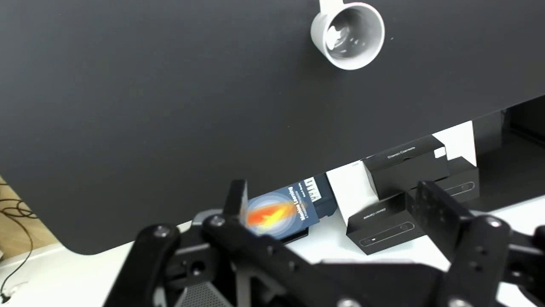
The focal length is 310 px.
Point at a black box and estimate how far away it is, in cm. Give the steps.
Pixel: (411, 163)
Endpoints: (369, 180), (445, 153)
Size in the image = sqrt((445 - 369)^2 + (180 - 153)^2) = 81 px
Actual size ≈ 20.5 cm
Depth = focal length * actual size / size in the image = 310 * 20.5 / 81 = 78.5 cm
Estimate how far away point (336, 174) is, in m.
0.933
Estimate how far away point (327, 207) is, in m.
1.060
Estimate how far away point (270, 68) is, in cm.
55.9
